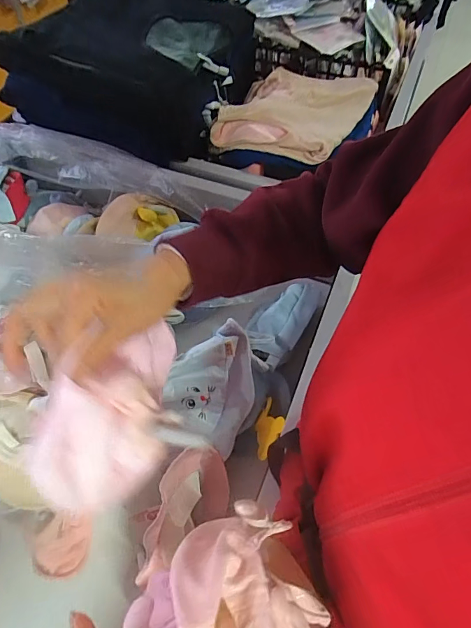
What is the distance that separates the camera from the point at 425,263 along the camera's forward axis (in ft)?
0.744

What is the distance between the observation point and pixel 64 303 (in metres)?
0.288

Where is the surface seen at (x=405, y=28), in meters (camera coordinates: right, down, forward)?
(0.476, -0.798, 1.108)

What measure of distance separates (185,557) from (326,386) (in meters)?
0.148

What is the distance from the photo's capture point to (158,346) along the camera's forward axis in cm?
38.7

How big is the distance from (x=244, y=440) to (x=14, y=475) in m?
0.312

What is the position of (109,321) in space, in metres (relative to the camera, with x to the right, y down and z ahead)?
(-0.091, 0.005, 0.286)

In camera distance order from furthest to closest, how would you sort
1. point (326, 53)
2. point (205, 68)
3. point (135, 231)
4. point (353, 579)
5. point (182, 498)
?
point (326, 53) → point (205, 68) → point (135, 231) → point (182, 498) → point (353, 579)

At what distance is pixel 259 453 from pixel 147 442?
0.976 feet

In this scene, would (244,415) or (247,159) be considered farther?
(247,159)

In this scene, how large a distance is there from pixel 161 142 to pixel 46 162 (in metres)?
0.229

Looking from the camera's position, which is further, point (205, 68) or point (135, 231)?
point (205, 68)

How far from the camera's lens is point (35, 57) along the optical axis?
0.717 meters

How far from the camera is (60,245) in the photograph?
1.588 ft

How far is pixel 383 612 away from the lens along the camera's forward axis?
21.3 centimetres

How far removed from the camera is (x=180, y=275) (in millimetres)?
313

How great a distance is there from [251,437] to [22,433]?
31.8 centimetres

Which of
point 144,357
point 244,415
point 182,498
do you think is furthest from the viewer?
point 244,415

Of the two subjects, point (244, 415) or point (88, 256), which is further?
point (244, 415)

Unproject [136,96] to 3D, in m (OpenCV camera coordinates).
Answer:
(-0.183, -0.402, 0.733)

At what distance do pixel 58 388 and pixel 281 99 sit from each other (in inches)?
31.59

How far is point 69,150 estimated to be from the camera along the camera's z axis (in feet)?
2.396

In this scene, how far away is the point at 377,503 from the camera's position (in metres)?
0.212
